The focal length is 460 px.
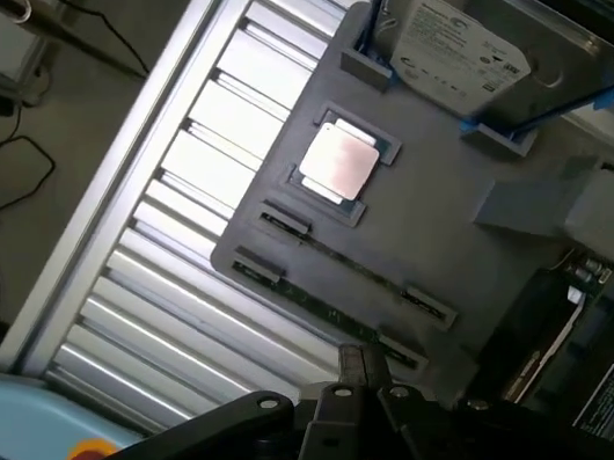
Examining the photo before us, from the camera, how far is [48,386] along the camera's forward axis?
0.31 m

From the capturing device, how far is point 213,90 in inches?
12.42

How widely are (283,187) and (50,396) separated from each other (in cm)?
20.2

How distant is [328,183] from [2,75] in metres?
1.06

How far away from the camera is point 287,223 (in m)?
0.29

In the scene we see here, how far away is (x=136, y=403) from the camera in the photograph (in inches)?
13.24

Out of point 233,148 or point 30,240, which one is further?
point 30,240

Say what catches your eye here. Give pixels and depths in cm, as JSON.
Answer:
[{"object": "ram", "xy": [328, 306], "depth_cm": 31.3}, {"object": "silver processor chip", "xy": [340, 161], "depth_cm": 29.2}, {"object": "grey holder", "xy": [441, 233], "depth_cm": 30.5}]

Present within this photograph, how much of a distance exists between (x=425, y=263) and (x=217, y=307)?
150 mm

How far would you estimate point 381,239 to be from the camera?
0.31 metres

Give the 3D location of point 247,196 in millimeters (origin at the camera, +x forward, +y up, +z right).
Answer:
(313, 23, -40)

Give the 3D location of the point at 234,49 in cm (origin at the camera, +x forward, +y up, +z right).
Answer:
(31.3, 12.4, -5.0)

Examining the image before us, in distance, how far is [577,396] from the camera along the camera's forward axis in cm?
30.3

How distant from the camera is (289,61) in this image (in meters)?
0.31

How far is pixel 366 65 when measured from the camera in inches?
10.38

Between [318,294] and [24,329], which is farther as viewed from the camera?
[24,329]

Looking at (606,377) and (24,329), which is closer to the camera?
(606,377)

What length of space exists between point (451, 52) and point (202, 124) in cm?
17.6
